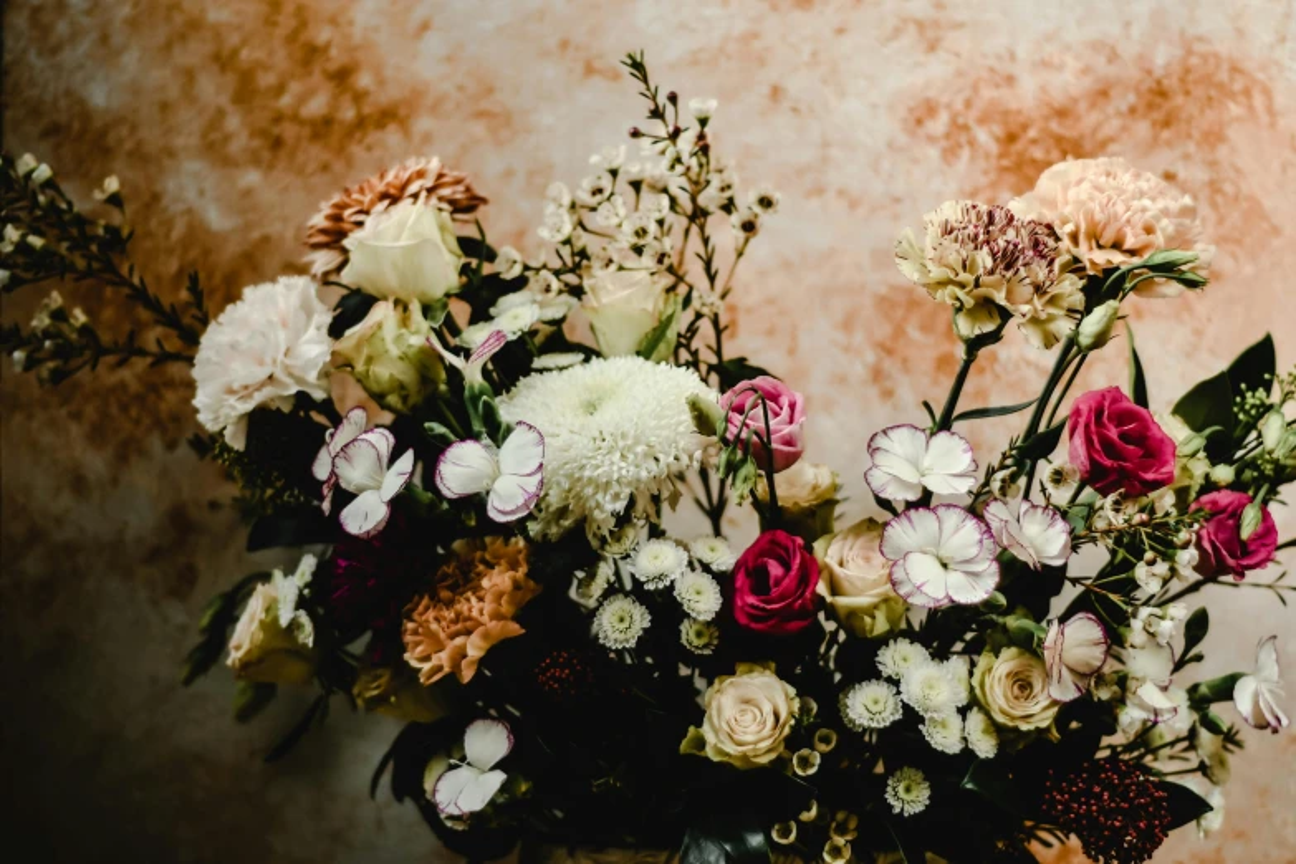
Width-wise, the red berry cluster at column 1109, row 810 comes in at 49 millimetres.
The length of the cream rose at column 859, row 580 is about 44 millimetres.
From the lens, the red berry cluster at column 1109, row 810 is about 548 millimetres away.
